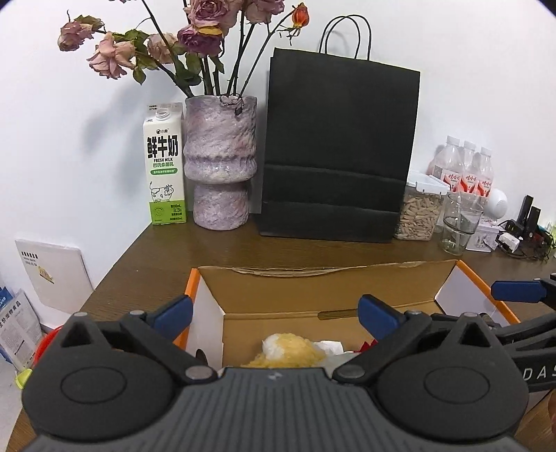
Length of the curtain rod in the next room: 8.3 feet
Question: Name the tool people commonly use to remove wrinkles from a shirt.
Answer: An iron

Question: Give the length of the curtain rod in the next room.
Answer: 8.3 feet

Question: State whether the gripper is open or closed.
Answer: Open

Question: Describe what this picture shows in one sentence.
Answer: A black gripper reaches toward an open cardboard box on a dark wooden table, with a vase of dried flowers, a carton, a black bag and water bottles standing behind it.

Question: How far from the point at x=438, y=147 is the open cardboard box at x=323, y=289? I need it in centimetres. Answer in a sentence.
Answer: A string stretched from the open cardboard box at x=323, y=289 to the point at x=438, y=147 would measure 46.4 cm.

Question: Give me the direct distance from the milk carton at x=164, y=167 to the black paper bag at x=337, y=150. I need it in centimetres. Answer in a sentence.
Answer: The estimated distance from the black paper bag at x=337, y=150 to the milk carton at x=164, y=167 is 30.7 cm.

